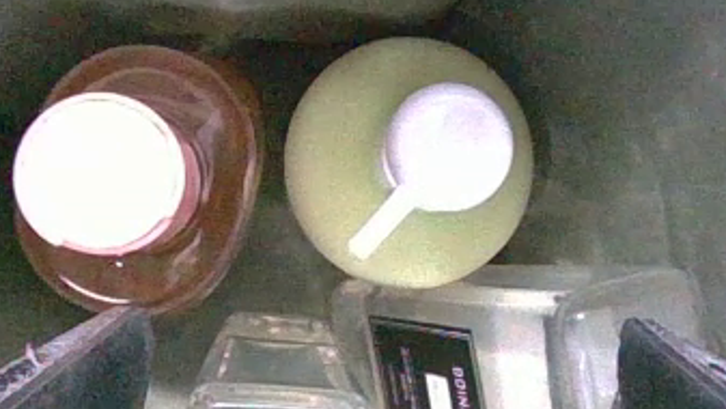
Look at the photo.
What's the depth to the bottle near (141,153)? [mm] Leave out the unit. -> 154
How big is the sideways gap from the hand to the bottle near (141,153), and which way? [mm] Leave out the unit. Use signs: + is left. -> 47
